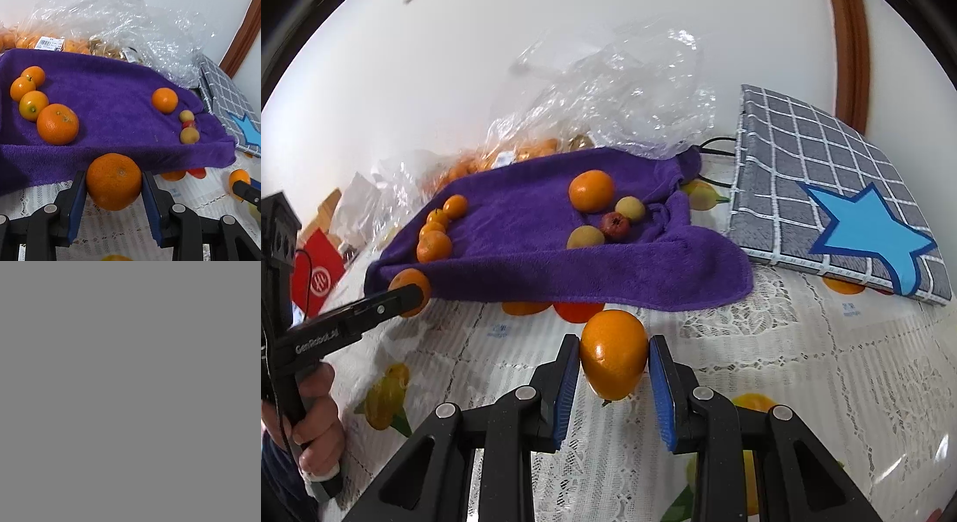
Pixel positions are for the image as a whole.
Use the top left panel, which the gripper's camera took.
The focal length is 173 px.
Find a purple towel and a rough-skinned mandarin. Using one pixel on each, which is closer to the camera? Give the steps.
Purple towel: pixel (105, 94), depth ≈ 25.8 cm
Rough-skinned mandarin: pixel (112, 191), depth ≈ 10.2 cm
Comparison: 10.2 < 25.8
Answer: rough-skinned mandarin
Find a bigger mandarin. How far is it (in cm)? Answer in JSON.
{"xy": [58, 124], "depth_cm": 14.8}
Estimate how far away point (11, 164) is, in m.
0.11
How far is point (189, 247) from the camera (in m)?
0.05
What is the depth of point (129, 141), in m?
0.20
